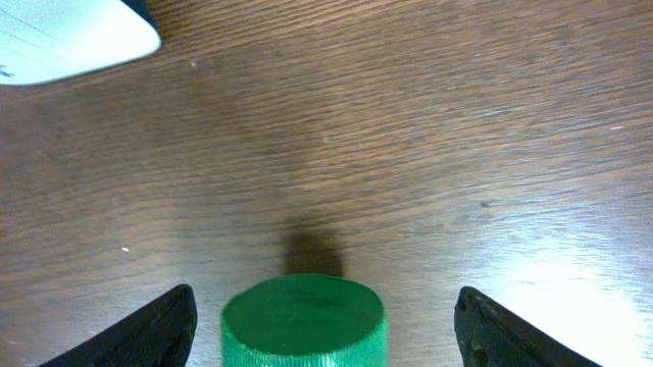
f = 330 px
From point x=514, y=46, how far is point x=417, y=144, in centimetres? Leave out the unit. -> 6
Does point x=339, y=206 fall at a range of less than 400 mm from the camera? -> Yep.
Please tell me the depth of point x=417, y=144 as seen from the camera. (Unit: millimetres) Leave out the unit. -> 155
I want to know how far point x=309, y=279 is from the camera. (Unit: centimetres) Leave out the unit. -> 15
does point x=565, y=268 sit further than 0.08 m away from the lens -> Yep.
